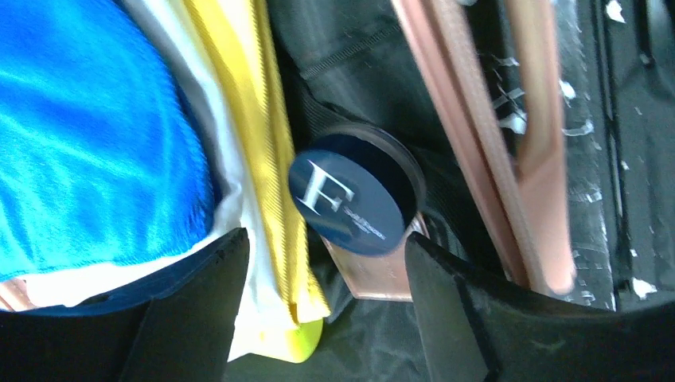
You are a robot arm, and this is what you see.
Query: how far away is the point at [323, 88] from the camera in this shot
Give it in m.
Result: Around 0.166 meters.
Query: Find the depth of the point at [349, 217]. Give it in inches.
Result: The depth is 6.3 inches.
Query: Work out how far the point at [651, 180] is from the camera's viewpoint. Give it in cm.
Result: About 16.5 centimeters.
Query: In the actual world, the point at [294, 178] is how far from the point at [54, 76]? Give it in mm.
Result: I get 112 millimeters.
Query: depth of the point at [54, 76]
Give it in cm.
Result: About 14.6 centimeters.
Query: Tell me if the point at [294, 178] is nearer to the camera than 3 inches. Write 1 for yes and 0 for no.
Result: 0
